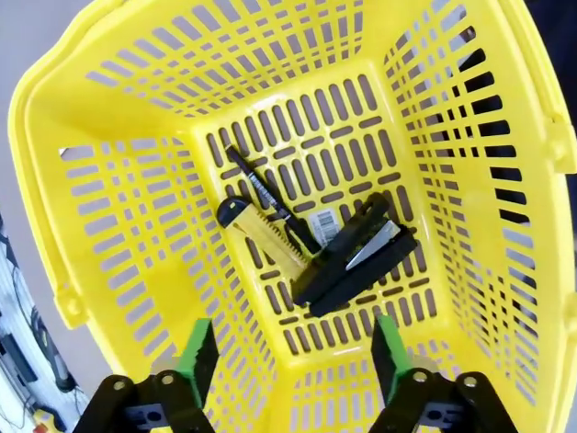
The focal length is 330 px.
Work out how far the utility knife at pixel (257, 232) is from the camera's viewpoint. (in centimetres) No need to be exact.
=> The utility knife at pixel (257, 232) sits about 30 cm away.
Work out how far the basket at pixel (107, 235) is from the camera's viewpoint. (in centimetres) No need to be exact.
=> The basket at pixel (107, 235) sits about 18 cm away.
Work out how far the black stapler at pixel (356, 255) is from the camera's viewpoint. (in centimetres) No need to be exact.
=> The black stapler at pixel (356, 255) sits about 27 cm away.
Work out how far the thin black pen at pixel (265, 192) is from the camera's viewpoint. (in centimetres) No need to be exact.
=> The thin black pen at pixel (265, 192) sits about 30 cm away.
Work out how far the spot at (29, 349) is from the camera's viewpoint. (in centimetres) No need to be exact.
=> The spot at (29, 349) sits about 63 cm away.
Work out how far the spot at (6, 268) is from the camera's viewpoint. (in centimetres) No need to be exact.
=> The spot at (6, 268) sits about 59 cm away.
